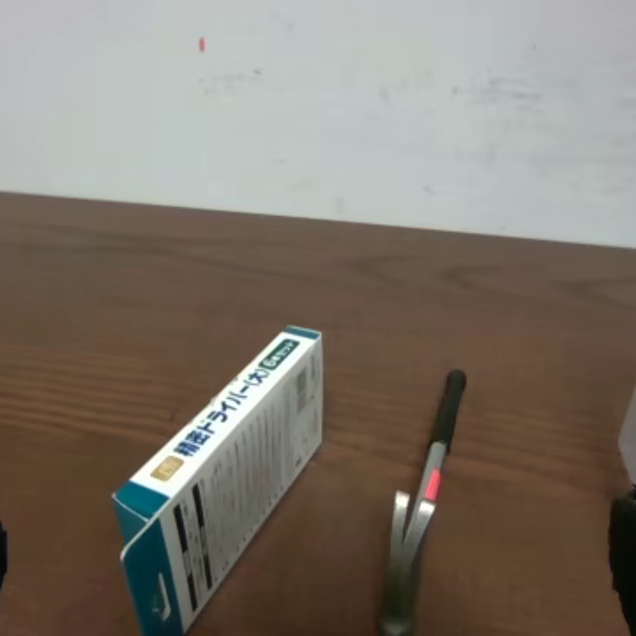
<question>gripper pushed 15 centimetres where it points... still short of the box located at (198, 500)?</question>
<answer>No.</answer>
<question>What lateral correction lines the TCP up with the box located at (198, 500)?</question>
<answer>4.9 centimetres to the left.</answer>
